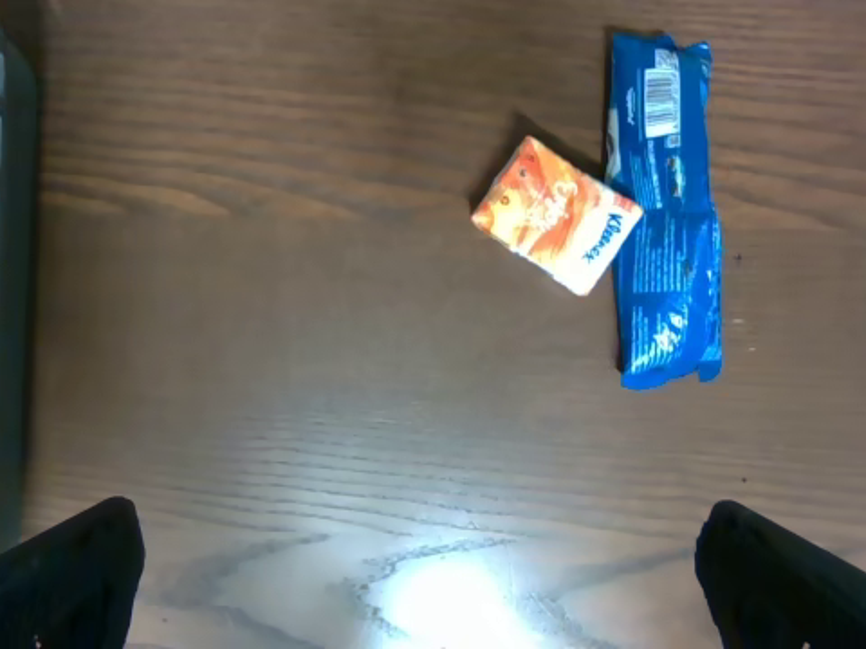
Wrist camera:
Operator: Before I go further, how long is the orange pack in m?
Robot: about 0.072 metres
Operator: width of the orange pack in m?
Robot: about 0.051 metres
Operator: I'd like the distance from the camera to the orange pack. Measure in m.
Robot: about 0.299 metres
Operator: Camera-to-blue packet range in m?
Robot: about 0.298 metres
